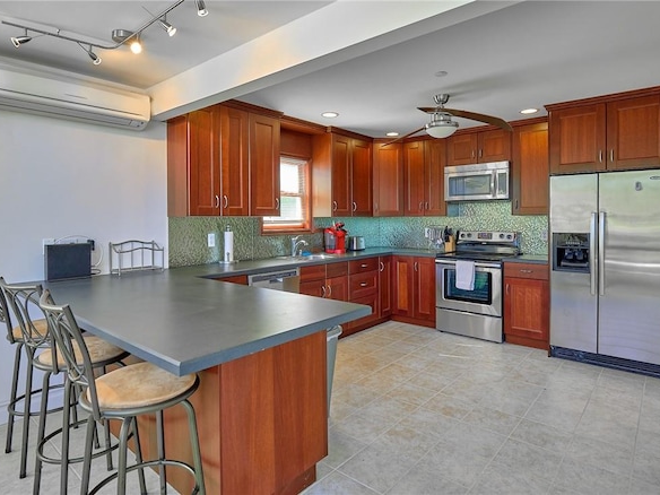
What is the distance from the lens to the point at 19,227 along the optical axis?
2.76 m

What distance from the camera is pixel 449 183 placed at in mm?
4997

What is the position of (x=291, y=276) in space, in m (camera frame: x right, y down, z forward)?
(-0.37, 0.28, 3.89)

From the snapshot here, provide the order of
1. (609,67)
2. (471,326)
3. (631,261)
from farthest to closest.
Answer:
(471,326), (631,261), (609,67)

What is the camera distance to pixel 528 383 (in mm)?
3297

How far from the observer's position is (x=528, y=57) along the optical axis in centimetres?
271

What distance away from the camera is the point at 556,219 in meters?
3.83

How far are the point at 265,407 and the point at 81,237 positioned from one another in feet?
7.13

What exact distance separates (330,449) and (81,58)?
9.55 ft

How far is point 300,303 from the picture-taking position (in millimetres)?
2066

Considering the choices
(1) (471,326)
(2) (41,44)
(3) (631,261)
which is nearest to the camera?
(2) (41,44)

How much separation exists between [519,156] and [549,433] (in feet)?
9.80

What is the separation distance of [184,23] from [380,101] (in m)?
1.94

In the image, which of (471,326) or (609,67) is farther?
(471,326)

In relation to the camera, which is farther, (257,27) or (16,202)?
(16,202)

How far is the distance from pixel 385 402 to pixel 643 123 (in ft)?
10.3

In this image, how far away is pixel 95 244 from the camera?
3112mm

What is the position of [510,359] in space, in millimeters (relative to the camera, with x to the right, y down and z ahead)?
(1703, 1063, 3860)

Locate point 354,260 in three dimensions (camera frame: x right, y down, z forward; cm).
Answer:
(28, 15, 466)

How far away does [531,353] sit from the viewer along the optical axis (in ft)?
13.3

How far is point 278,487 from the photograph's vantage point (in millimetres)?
1840

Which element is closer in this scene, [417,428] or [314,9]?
[314,9]

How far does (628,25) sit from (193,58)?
2.60 metres
